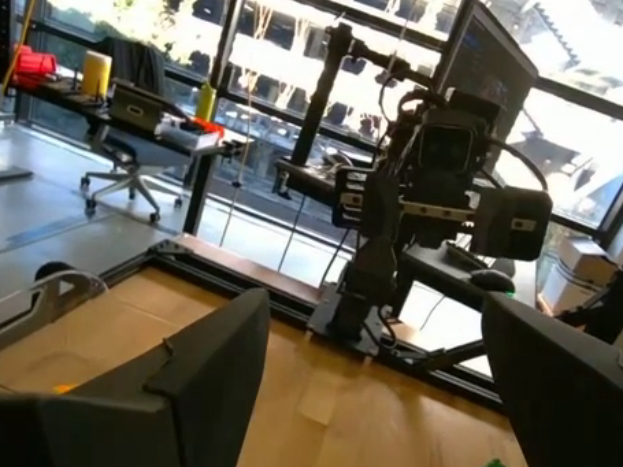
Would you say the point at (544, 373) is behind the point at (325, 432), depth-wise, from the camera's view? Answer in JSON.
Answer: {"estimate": false}
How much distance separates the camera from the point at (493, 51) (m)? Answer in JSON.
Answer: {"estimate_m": 1.01}
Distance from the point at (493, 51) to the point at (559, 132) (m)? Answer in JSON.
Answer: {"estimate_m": 2.54}
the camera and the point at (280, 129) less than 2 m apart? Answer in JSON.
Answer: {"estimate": false}
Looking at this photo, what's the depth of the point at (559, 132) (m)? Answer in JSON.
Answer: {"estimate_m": 3.12}
